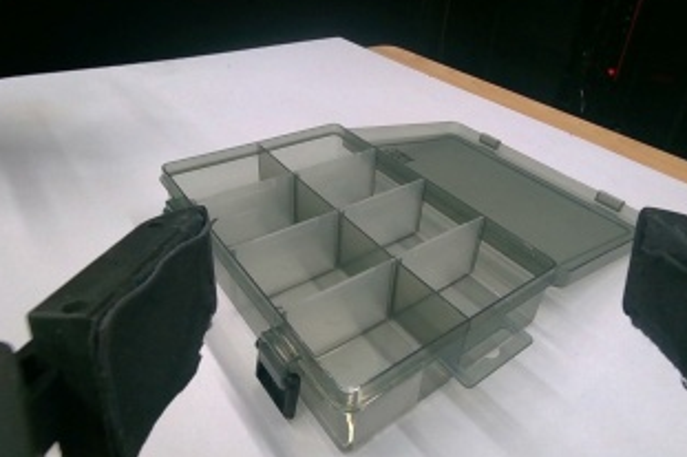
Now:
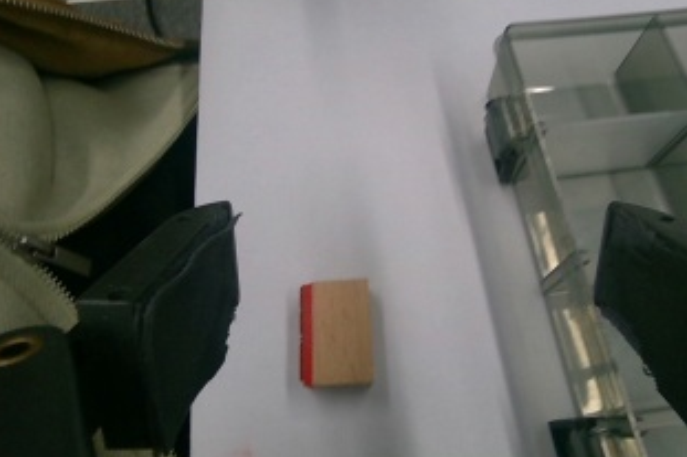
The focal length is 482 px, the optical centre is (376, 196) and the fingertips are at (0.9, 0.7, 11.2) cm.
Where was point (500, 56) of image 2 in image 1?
[168, 187]
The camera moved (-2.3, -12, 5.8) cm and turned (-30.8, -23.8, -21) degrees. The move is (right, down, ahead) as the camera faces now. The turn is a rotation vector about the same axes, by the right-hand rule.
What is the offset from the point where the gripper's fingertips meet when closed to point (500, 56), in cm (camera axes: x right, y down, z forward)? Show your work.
Match in image 1: (168, 187)
Lens distortion: small
With the camera's turn undone = (168, 187) rotated by (30.8, 23.8, 21) degrees = (433, -138)
Shift in y = -138 - 56 = -194 px
Pixels from centre = -138 - 196 = -334 px
Depth = (focal length × move down - pixels from centre × move ahead) / shift = (482 × (-12) - (-334) × 5.8) / (-194) = (-5784 - (-1937.2)) / (-194) = -3846.8 / (-194) = 19.8 cm
Right of the camera = (x - centre x) × depth / focal length = (500 - 376) × 19.8 / 482 = 5.1 cm
Down from the camera = (y - centre y) × depth / focal length = (56 - 196) × 19.8 / 482 = -5.8 cm
Offset = (right, down, depth) - fingertips = (5.1, -5.8, 19.8) - (0.9, 0.7, 11.2) = (4.2, -6.5, 8.6) cm
Between the fingers? no
